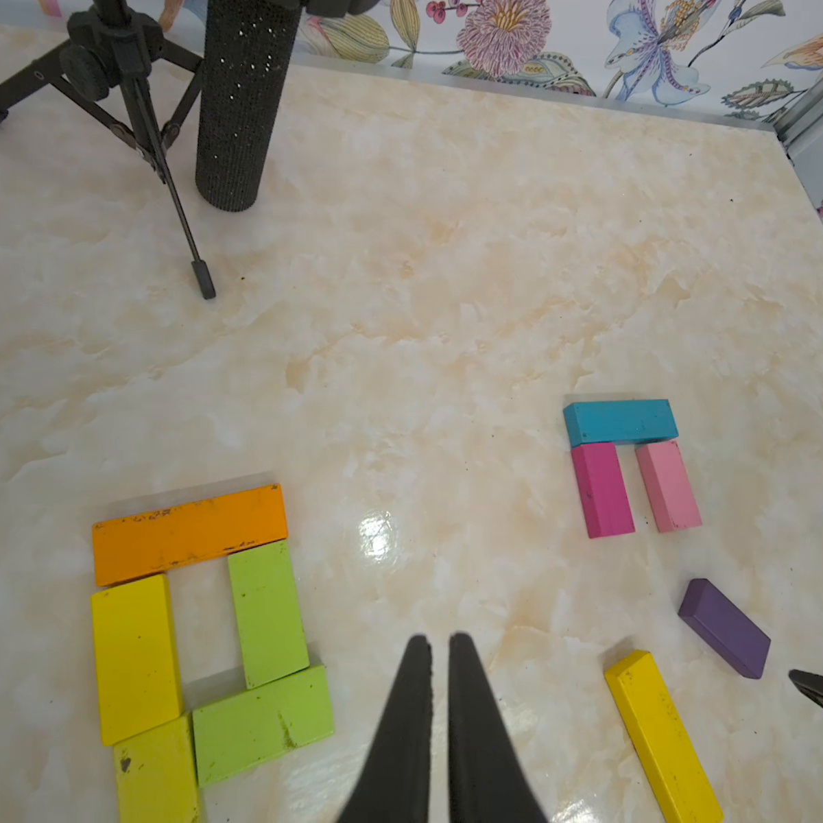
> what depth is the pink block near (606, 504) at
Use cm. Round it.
32
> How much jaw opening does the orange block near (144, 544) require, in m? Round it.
0.03
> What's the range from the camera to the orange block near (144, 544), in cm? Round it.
23
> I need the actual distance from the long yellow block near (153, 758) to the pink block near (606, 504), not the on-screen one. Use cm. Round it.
28
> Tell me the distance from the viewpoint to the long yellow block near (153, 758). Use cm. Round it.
20
